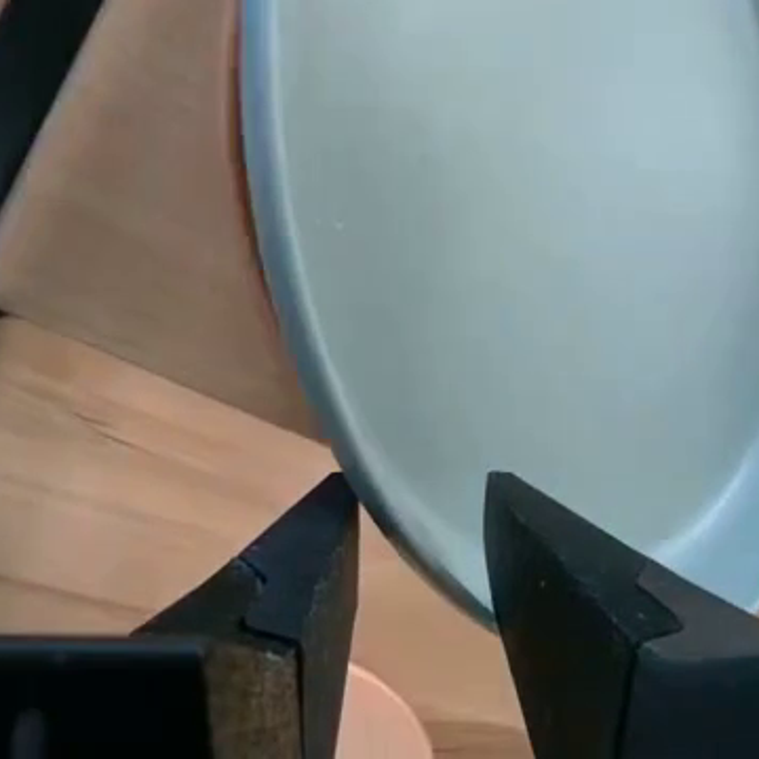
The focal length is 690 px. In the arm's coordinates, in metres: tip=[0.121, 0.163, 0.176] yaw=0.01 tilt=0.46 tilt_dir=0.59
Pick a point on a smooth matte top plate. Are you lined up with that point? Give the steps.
Smooth matte top plate: pixel (578, 186)
Where the gripper would land: (401, 488)
Offset right in the picture ≈ 0.052 m
Offset up in the picture ≈ 0.058 m
Picture right, in the arm's axes = (cos(yaw), sin(yaw)) = (cos(0.01), sin(0.01)) = (1.000, 0.010)
Picture up, in the arm's axes = (-sin(yaw), cos(yaw)) = (-0.010, 1.000)
Move = offset right * picture right + offset up * picture up = 0.052 * (1.000, 0.010) + 0.058 * (-0.010, 1.000) = (0.051, 0.059) m
Goal = tip + move = (0.121, 0.163) + (0.051, 0.059) = (0.172, 0.222) m
Length of the move = sqrt(0.051^2 + 0.059^2) = 0.078 m
Lined up (within 0.02 m)? 0.078 >= 0.02, so no
